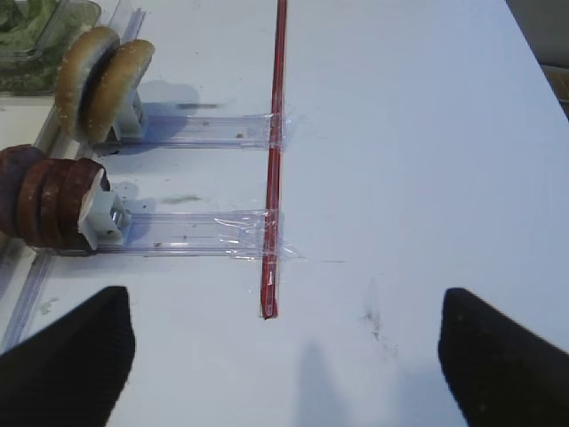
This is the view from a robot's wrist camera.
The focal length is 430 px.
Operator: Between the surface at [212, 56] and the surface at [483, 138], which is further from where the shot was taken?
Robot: The surface at [212, 56].
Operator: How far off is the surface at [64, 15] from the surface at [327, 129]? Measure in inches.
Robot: 10 inches.
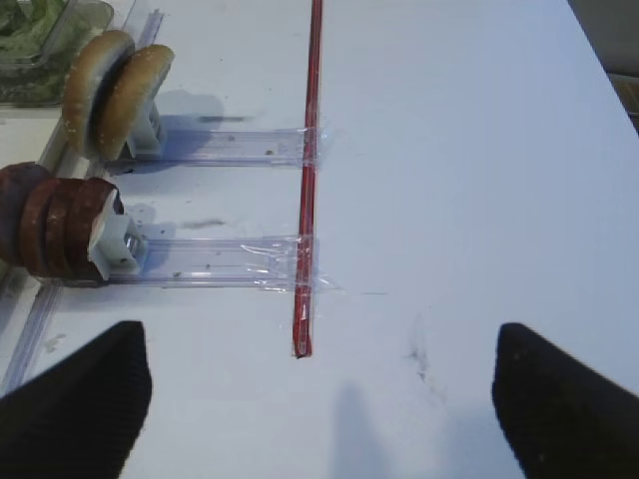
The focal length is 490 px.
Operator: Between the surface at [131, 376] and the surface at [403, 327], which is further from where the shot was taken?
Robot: The surface at [403, 327].
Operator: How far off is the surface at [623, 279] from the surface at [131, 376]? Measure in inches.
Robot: 12 inches.
